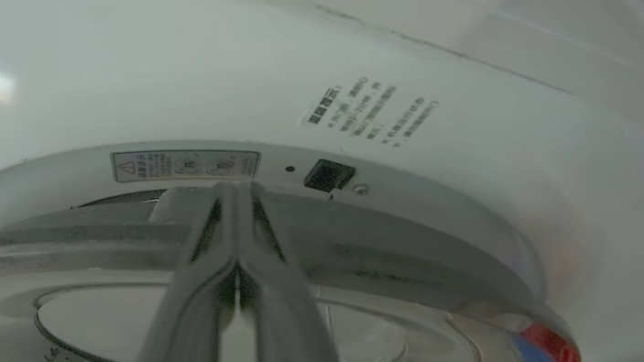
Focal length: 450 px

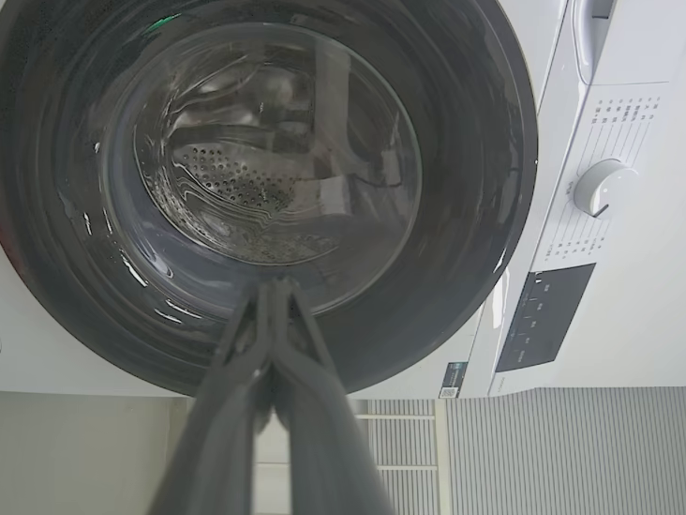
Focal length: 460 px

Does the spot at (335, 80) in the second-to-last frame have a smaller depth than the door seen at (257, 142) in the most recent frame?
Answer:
Yes.
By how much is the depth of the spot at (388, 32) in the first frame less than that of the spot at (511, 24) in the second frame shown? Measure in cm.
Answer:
19.4 centimetres.
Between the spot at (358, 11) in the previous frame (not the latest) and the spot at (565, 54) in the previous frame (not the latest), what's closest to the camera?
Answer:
The spot at (358, 11) in the previous frame (not the latest).
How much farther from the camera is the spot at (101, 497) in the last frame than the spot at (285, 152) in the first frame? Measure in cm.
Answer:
88.7 centimetres.
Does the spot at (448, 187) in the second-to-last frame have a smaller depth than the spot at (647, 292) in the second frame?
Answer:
Yes.
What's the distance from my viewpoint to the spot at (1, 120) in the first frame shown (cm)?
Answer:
17.5 centimetres.
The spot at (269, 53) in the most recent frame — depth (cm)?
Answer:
40.2 centimetres.
